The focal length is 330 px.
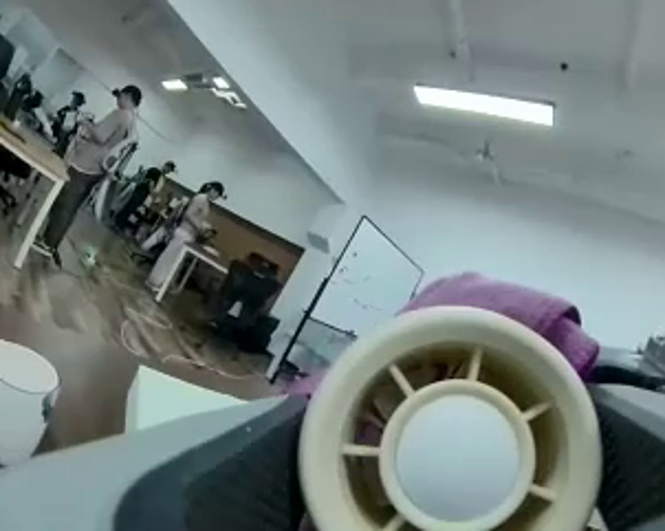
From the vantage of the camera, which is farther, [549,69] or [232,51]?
[232,51]

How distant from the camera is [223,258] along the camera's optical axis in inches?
171.18

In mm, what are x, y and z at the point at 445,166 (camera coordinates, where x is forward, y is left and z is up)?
(3717, -1327, 1204)

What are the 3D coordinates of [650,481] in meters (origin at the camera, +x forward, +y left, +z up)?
(0.053, -0.076, -0.061)

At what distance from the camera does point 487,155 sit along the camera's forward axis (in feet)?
9.614

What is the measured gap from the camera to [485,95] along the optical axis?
207.8cm

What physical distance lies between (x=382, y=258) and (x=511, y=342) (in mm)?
2849

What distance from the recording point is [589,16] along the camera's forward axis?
146.8cm

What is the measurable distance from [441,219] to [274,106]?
6.887 ft

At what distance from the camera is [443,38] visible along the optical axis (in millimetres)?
2448

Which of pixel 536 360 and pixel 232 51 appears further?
pixel 232 51

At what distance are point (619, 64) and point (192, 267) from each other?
5282 millimetres

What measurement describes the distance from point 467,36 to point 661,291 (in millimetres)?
2960

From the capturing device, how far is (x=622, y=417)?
0.067m

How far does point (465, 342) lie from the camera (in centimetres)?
9.3

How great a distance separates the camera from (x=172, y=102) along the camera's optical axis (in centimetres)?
558.3

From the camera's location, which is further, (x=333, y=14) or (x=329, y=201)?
(x=329, y=201)

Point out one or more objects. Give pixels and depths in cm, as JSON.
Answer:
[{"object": "fan", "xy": [452, 450], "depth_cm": 8.5}]
